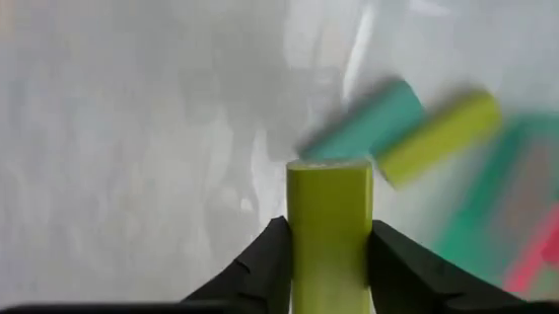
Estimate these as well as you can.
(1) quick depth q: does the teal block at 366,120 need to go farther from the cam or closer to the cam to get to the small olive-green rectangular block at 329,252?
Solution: Closer
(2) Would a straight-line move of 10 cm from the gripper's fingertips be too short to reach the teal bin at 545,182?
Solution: Yes
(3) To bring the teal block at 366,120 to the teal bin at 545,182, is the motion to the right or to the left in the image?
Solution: Right
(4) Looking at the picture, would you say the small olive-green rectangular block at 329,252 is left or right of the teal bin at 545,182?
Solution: Left
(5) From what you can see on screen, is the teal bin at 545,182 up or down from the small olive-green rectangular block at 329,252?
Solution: Up
